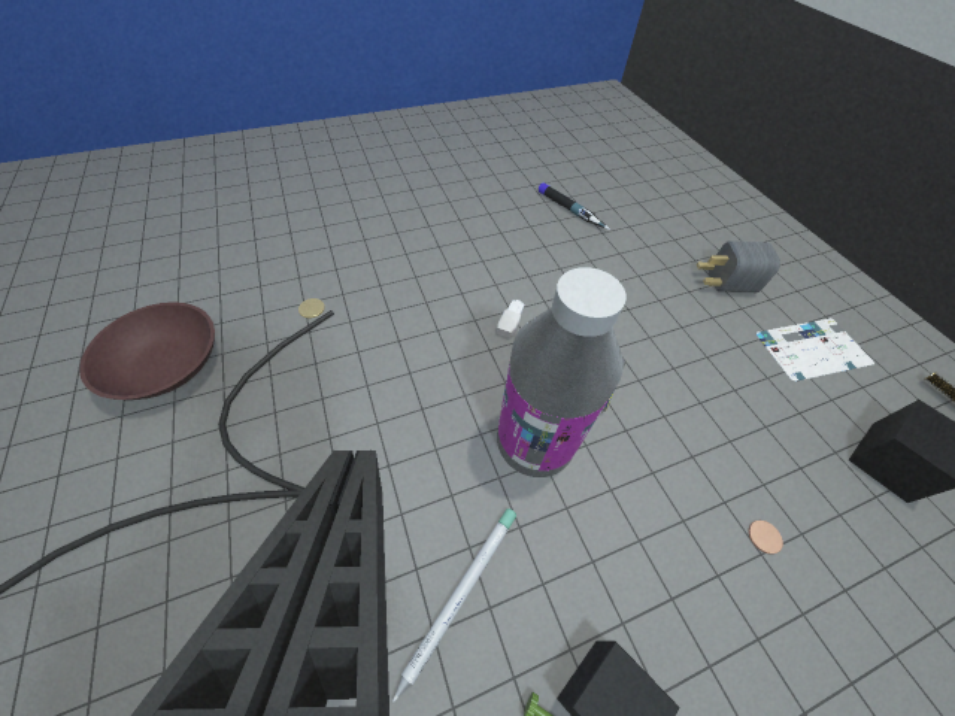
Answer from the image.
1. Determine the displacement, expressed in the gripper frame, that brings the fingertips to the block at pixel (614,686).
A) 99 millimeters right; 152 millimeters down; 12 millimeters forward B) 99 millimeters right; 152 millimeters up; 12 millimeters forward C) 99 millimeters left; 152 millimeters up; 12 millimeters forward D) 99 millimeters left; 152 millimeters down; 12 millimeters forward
A) 99 millimeters right; 152 millimeters down; 12 millimeters forward
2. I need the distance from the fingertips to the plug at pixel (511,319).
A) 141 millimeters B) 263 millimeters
B) 263 millimeters
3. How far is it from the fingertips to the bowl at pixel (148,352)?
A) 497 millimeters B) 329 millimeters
B) 329 millimeters
